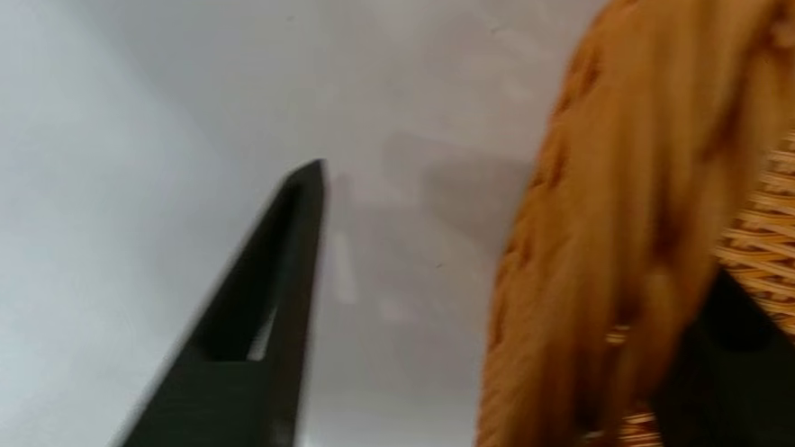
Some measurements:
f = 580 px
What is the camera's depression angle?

60°

